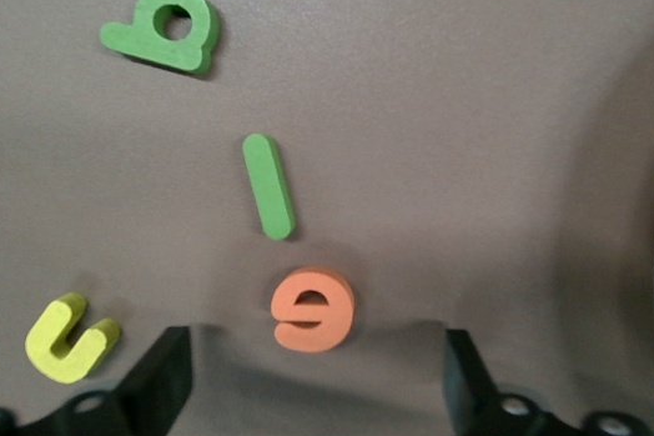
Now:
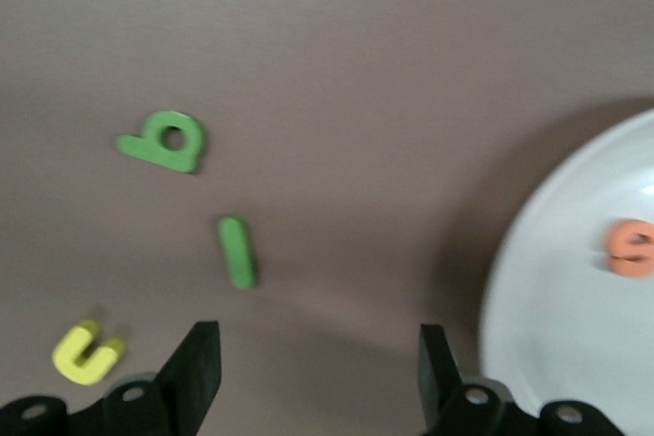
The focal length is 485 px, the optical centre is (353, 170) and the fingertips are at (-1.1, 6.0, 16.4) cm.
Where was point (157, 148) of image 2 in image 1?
[154, 37]
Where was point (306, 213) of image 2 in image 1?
[365, 127]
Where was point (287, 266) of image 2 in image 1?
[340, 212]
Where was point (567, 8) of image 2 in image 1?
out of view
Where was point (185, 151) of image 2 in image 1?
[193, 41]
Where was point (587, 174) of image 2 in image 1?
out of view
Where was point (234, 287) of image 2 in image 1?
[267, 239]
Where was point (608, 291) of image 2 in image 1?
out of view
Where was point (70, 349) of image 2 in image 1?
[48, 334]
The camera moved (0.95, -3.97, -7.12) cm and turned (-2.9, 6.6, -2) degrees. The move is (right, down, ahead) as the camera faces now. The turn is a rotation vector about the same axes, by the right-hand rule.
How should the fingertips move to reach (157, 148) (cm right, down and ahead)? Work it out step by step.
In image 1: (154, 37)
Lens distortion: small
With the camera's turn undone = (154, 37) rotated by (2.9, -6.6, 2) degrees = (87, -7)
Shift in y = -7 - 148 = -155 px
Pixels from centre = -7 - 170 = -177 px
Depth = (focal length × move down - pixels from centre × move ahead) / shift = (485 × (-3.97) - (-177) × (-7.12)) / (-155) = (-1925.45 - 1260.24) / (-155) = -3185.69 / (-155) = 20.6 cm
Right of the camera = (x - centre x) × depth / focal length = (157 - 353) × 20.6 / 485 = -8.3 cm
Down from the camera = (y - centre y) × depth / focal length = (148 - 170) × 20.6 / 485 = -0.9 cm
From the fingertips = (right, down, depth) - fingertips = (-8.3, -0.9, 20.6) - (-1.1, 6.0, 16.4) = (-7.2, -6.9, 4.2) cm
Between the fingers? no
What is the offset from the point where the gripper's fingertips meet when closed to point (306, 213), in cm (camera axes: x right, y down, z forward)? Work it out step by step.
In image 1: (365, 127)
Lens distortion: small
With the camera's turn undone = (365, 127) rotated by (2.9, -6.6, 2) degrees = (311, 101)
Shift in y = 101 - 213 = -112 px
Pixels from centre = 101 - 170 = -69 px
Depth = (focal length × move down - pixels from centre × move ahead) / shift = (485 × (-3.97) - (-69) × (-7.12)) / (-112) = (-1925.45 - 491.28) / (-112) = -2416.73 / (-112) = 21.6 cm
Right of the camera = (x - centre x) × depth / focal length = (306 - 353) × 21.6 / 485 = -2.1 cm
Down from the camera = (y - centre y) × depth / focal length = (213 - 170) × 21.6 / 485 = 1.9 cm
From the fingertips = (right, down, depth) - fingertips = (-2.1, 1.9, 21.6) - (-1.1, 6.0, 16.4) = (-1.0, -4.1, 5.2) cm
Between the fingers? no
